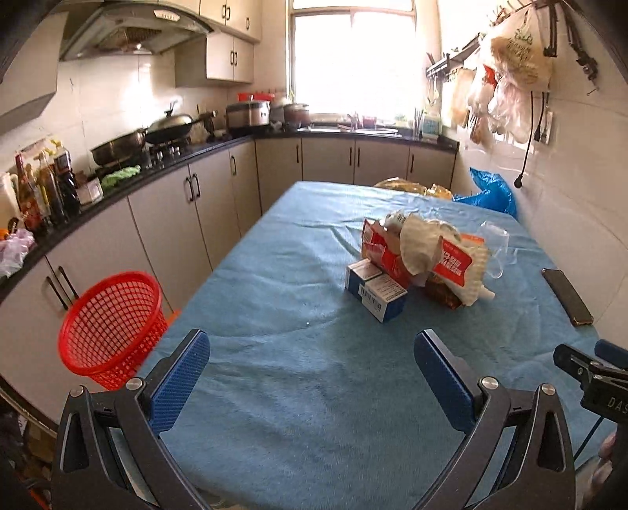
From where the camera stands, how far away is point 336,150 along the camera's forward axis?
1501 millimetres

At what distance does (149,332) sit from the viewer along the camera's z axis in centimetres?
23.3

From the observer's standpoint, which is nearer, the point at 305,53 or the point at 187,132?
the point at 187,132

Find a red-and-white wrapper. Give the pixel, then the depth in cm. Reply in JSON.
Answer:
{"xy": [451, 263], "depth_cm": 23.1}

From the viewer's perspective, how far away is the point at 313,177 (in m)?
1.637

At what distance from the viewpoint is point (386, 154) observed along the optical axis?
1.438 meters

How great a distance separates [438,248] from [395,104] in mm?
2058

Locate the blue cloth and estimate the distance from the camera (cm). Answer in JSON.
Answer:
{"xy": [298, 353], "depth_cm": 22.8}

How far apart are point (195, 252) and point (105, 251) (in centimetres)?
55.7

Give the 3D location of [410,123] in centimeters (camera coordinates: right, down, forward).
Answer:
(84.4, -118.3, 171.5)

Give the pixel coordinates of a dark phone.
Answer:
(566,296)

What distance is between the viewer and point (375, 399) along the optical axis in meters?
0.185

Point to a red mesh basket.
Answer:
[112, 326]

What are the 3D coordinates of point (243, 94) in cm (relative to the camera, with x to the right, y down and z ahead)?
(-54.9, -133.2, 154.3)

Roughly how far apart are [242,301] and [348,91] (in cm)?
212.9

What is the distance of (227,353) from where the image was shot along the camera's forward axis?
223 mm

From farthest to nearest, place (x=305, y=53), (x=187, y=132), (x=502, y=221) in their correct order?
(x=305, y=53)
(x=187, y=132)
(x=502, y=221)

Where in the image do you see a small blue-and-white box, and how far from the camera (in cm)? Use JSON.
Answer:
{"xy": [374, 290], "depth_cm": 25.6}

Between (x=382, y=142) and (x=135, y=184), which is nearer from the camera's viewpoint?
(x=135, y=184)

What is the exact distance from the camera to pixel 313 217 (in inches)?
18.91

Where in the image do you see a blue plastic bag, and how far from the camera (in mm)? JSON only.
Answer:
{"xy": [492, 192], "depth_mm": 748}

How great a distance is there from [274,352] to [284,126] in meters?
1.923

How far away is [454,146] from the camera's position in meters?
1.299
